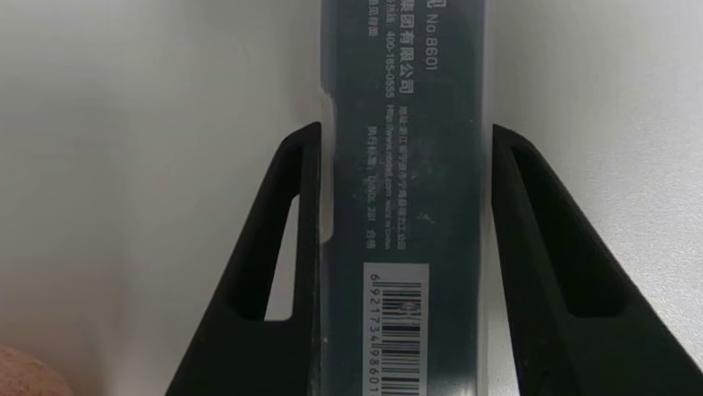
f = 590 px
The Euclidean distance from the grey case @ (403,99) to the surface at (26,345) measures 4.4 in.
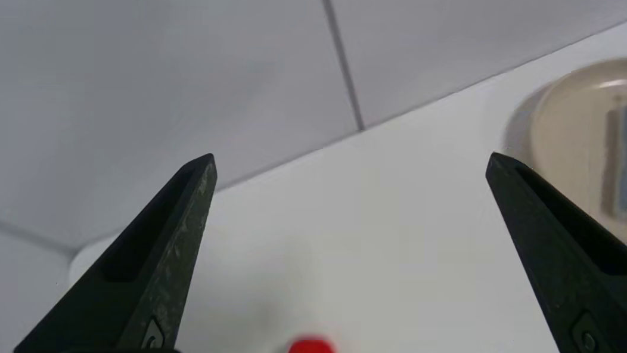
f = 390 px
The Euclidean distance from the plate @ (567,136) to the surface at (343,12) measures 10.6 in.
